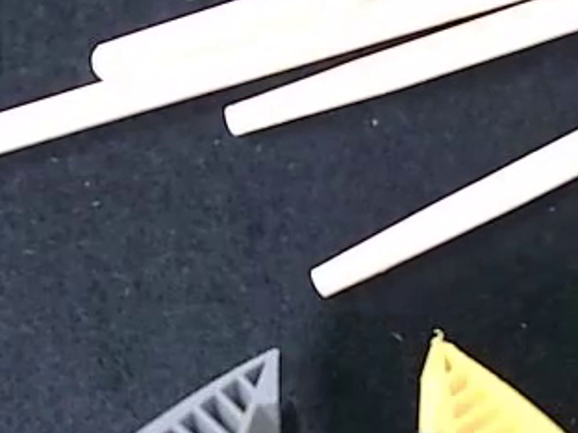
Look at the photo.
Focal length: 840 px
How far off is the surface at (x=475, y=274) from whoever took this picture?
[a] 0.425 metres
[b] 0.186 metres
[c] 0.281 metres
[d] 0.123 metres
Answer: d
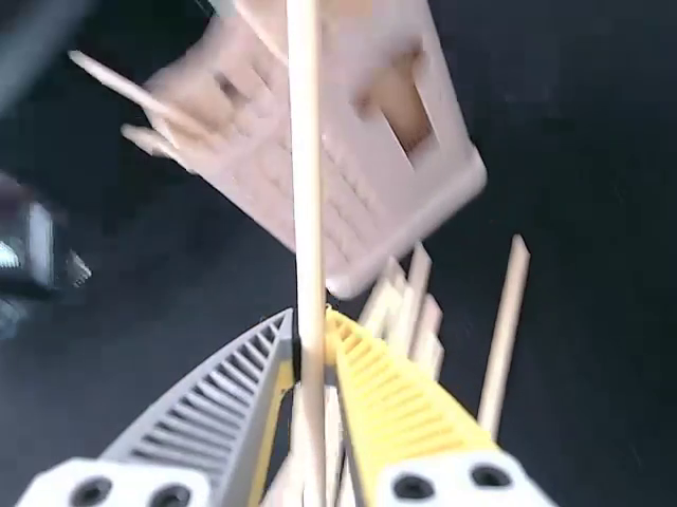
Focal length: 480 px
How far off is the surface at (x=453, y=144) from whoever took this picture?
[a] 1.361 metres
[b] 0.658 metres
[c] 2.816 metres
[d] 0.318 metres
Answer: d
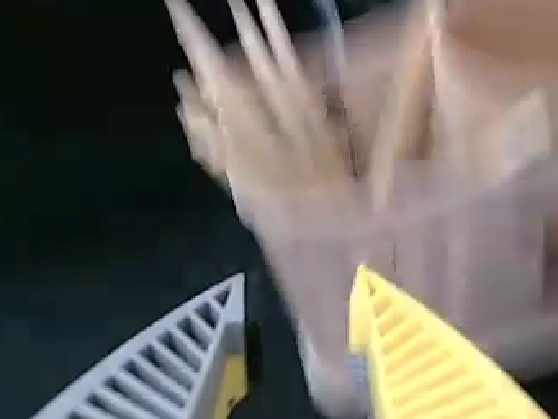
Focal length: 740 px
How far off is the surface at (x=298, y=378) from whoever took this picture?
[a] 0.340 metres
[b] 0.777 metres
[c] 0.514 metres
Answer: a
